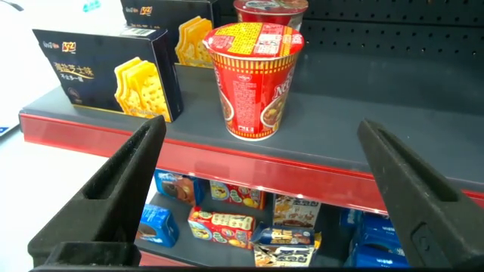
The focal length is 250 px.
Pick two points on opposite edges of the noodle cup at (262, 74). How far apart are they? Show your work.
Actual size ≈ 11.8 cm
Edge pixels: (249, 22), (277, 127)
Apparent size = √((277 − 249)² + (127 − 22)²) = 109 px
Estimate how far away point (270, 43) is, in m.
0.229
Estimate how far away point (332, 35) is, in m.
0.426
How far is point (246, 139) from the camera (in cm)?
27.8
